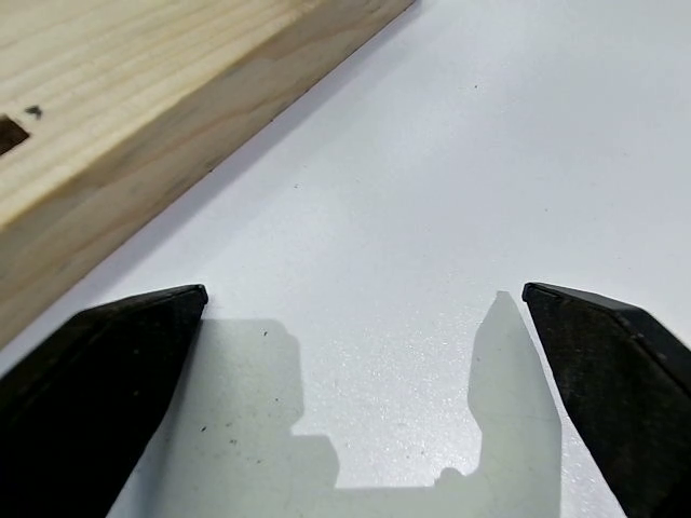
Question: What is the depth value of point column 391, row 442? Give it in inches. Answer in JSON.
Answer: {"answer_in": 3.5}

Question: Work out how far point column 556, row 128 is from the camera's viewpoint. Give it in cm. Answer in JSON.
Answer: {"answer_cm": 14.5}

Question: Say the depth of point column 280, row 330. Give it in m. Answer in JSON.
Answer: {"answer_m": 0.101}

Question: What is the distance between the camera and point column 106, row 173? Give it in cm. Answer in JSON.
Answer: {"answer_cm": 8.6}

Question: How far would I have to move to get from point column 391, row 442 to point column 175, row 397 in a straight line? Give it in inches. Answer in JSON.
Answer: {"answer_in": 2.4}

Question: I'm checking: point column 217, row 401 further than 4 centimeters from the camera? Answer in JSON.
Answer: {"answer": true}

